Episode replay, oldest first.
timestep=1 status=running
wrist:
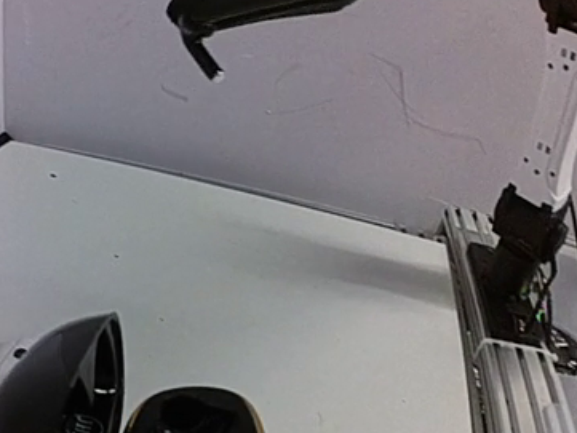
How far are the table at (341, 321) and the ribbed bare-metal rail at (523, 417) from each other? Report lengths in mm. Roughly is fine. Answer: approximately 218 mm
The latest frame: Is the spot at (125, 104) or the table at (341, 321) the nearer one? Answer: the table at (341, 321)
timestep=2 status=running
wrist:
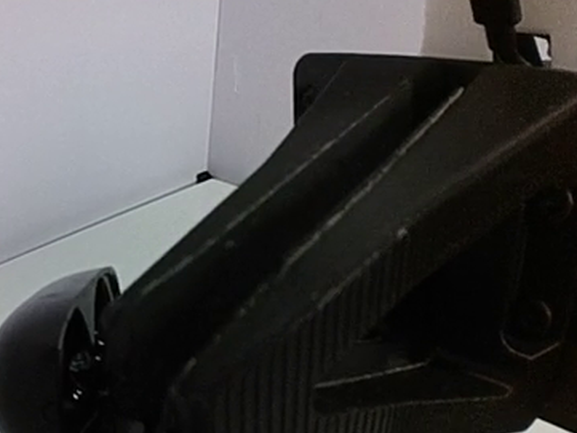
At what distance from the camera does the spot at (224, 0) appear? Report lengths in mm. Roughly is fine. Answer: approximately 894 mm
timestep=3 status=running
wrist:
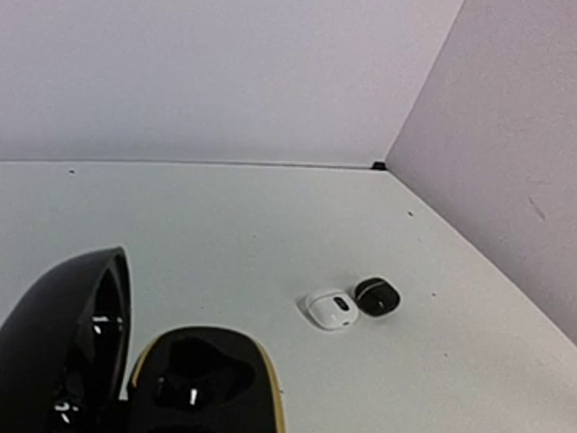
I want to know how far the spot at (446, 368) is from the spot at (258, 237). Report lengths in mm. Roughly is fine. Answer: approximately 258 mm
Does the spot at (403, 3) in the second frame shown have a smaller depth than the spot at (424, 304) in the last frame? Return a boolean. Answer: false
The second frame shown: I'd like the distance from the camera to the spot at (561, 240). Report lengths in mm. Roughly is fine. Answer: approximately 84 mm
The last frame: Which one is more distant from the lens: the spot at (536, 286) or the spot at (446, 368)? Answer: the spot at (536, 286)
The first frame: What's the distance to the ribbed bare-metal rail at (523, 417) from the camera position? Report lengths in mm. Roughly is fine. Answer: approximately 482 mm
